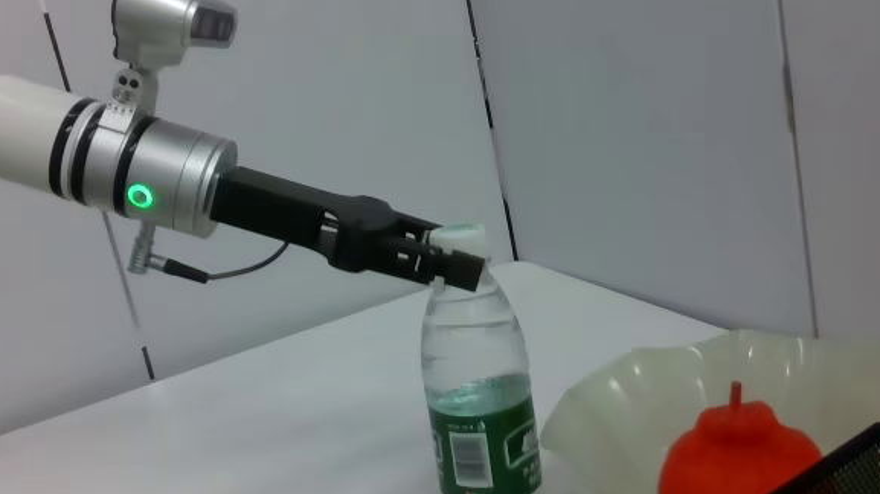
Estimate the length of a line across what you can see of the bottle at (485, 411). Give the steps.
True size ≈ 5.6 cm
Endpoints: (430, 419), (531, 405)
Size in pixels = √((531 - 430)² + (419 - 405)²) = 102 px
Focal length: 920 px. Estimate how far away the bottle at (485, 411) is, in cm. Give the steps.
Distance = focal length · true size / size in pixels = 920 · 5.6 / 102 = 50.5 cm
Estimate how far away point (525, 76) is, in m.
0.91
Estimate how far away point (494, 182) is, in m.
1.01
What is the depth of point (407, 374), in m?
0.79
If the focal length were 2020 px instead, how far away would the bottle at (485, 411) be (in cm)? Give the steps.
Distance = focal length · true size / size in pixels = 2020 · 5.6 / 102 = 110.9 cm
